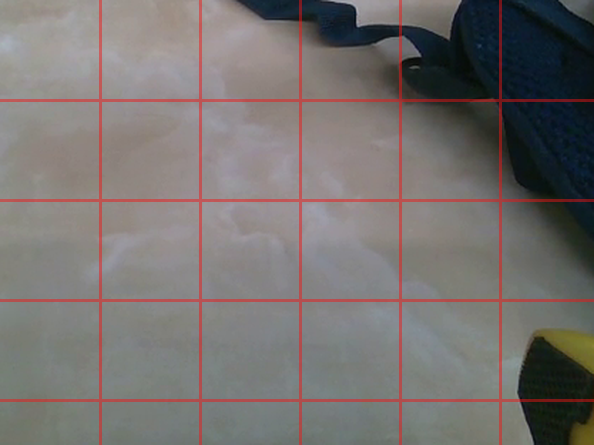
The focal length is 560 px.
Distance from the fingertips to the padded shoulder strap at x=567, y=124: 11.5 cm.
